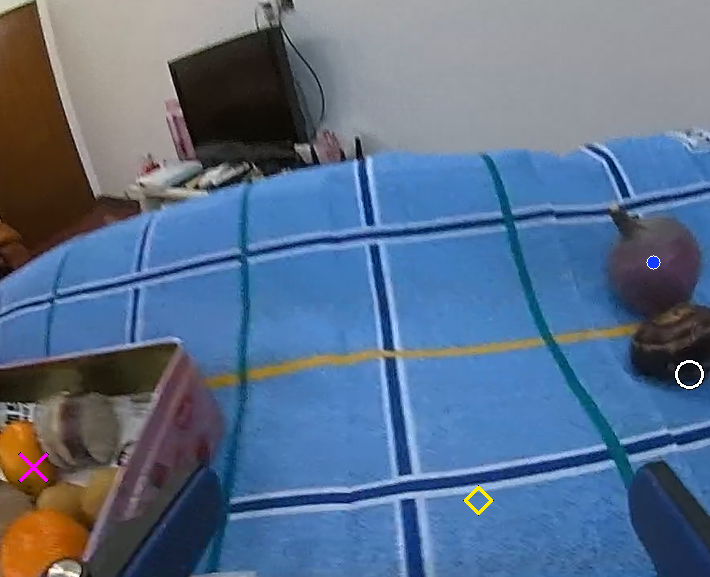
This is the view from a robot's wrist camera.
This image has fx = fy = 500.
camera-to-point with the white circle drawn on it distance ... 18.2 cm
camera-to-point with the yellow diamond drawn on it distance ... 16.0 cm
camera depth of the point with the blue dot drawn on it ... 20.8 cm
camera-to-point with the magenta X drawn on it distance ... 20.0 cm
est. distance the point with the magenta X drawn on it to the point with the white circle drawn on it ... 32.0 cm
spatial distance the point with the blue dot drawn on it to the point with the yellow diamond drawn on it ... 14.4 cm
